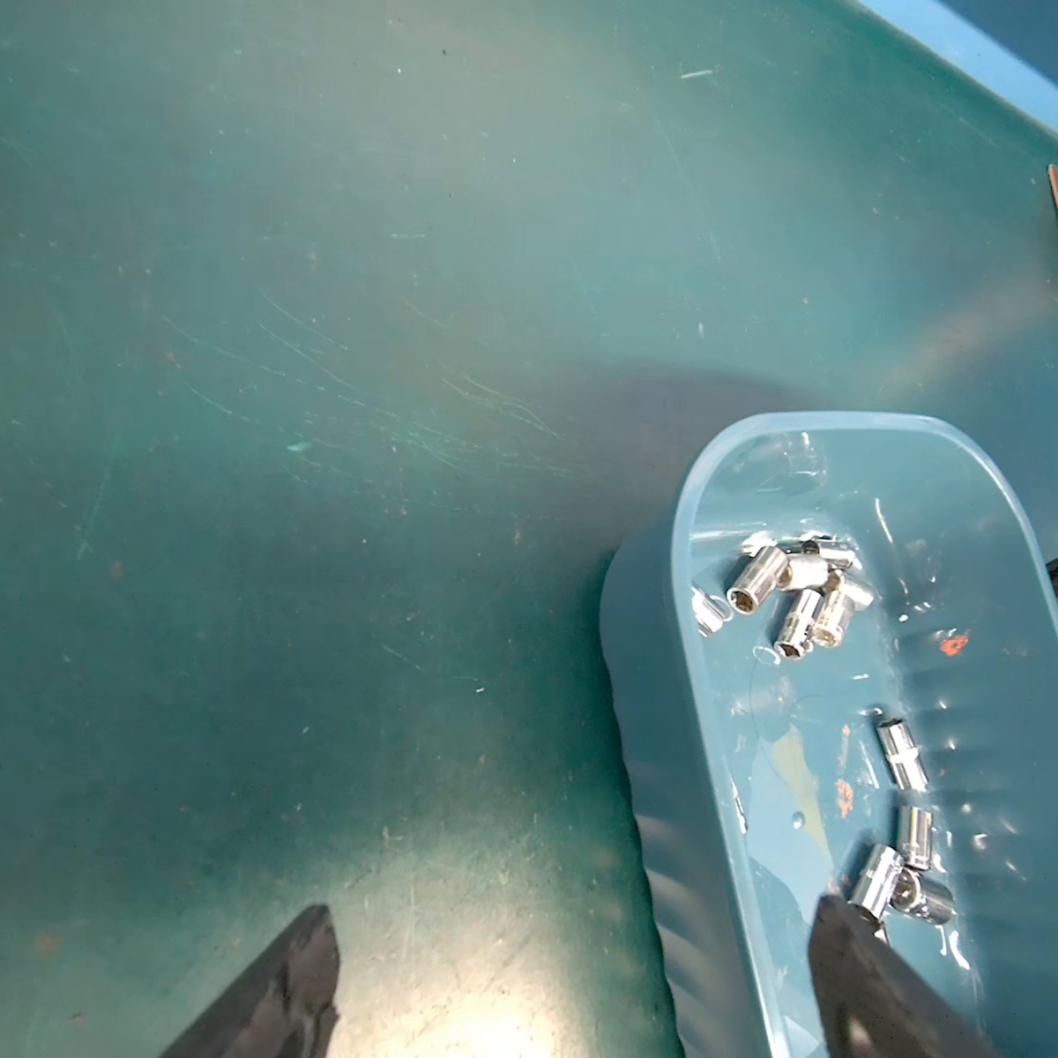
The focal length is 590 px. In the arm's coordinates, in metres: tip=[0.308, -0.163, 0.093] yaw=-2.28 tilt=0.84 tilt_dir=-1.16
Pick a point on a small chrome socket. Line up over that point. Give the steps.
Small chrome socket: pixel (792, 644)
Where the gripper would land: (453, 818)
Error right in the image ≈ 0.122 m
Error up in the image ≈ 0.048 m
Image right, in the arm's axes = (cos(yaw), sin(yaw)) = (cos(-2.28), sin(-2.28)) = (-0.651, -0.759)
Image up, in the arm's axes = (-sin(yaw), cos(yaw)) = (0.759, -0.651)
Move = error right × image right + error up × image up = 0.122 × (-0.651, -0.759) + 0.048 × (0.759, -0.651) = (-0.043, -0.124) m
New position = tip + move = (0.308, -0.163) + (-0.043, -0.124) = (0.265, -0.287) m
Length of the move = √((-0.043)² + (-0.124)²) = 0.131 m
Lined up before the move (within 0.02 m)? 0.131 ≥ 0.02, so no
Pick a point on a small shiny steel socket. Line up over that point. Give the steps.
Small shiny steel socket: pixel (763, 575)
Where the gripper would land: (453, 818)
Error right in the image ≈ 0.108 m
Error up in the image ≈ 0.071 m
Image right, in the arm's axes = (cos(yaw), sin(yaw)) = (cos(-2.28), sin(-2.28)) = (-0.651, -0.759)
Image up, in the arm's axes = (-sin(yaw), cos(yaw)) = (0.759, -0.651)
Move = error right × image right + error up × image up = 0.108 × (-0.651, -0.759) + 0.071 × (0.759, -0.651) = (-0.016, -0.128) m
New position = tip + move = (0.308, -0.163) + (-0.016, -0.128) = (0.292, -0.291) m
Length of the move = √((-0.016)² + (-0.128)²) = 0.129 m
Lined up before the move (within 0.02 m)? 0.129 ≥ 0.02, so no
